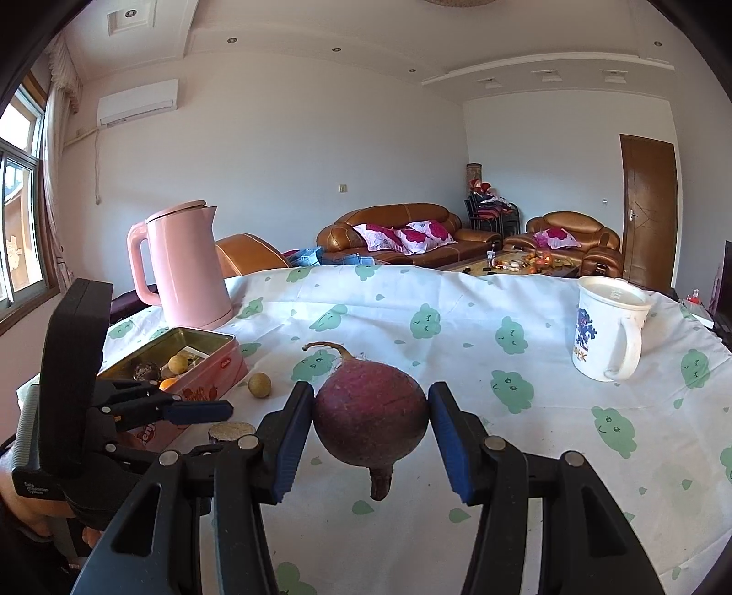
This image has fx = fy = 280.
* **viewer distance to the point at (561, 136):** 2.7 meters
* **camera-to-point at (240, 142) distance:** 2.1 meters
* **the point at (307, 169) z distance from camera:** 2.6 meters
